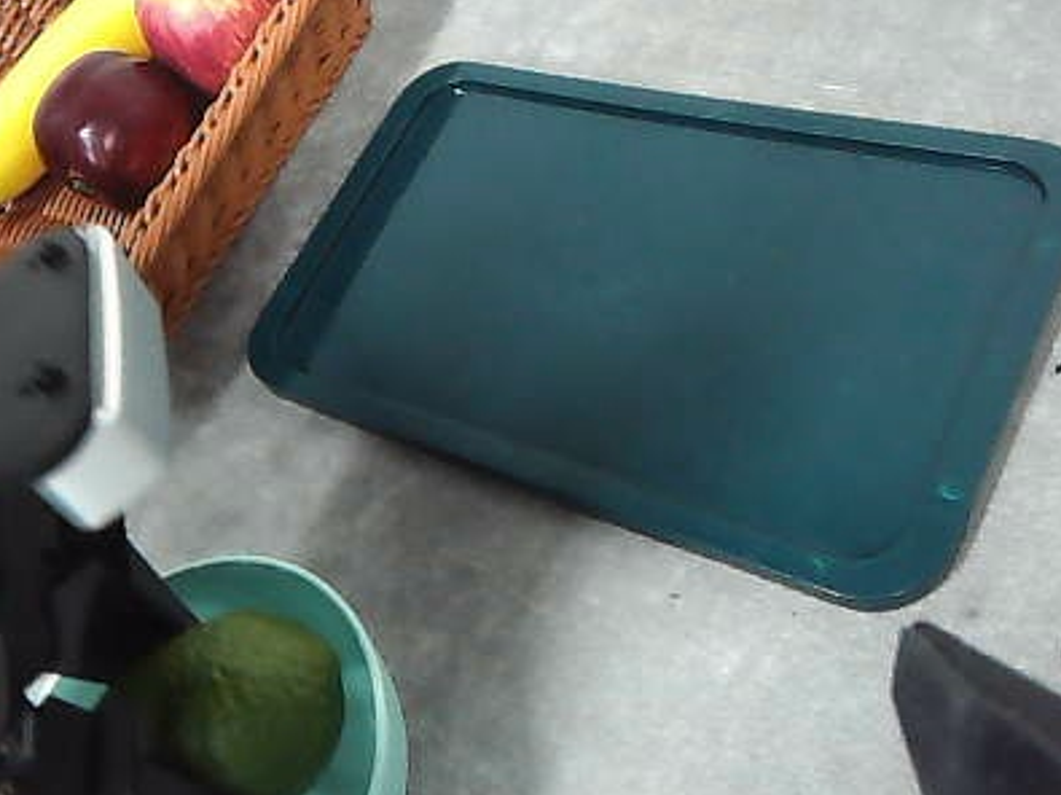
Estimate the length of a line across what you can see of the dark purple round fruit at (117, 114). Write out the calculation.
Real size ≈ 6.2 cm
Endpoints: (70, 186), (152, 63)
Apparent size = sqrt((152 - 70)^2 + (186 - 63)^2) = 148 px
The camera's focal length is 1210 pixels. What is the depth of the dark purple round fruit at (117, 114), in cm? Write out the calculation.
Distance = focal length * real size / apparent size = 1210 * 6.2 / 148 = 50.7 cm
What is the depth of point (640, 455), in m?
0.39
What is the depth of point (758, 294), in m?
0.40
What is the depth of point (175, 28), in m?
0.50
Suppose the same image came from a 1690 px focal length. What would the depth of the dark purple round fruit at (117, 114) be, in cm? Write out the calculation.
Distance = focal length * real size / apparent size = 1690 * 6.2 / 148 = 70.8 cm
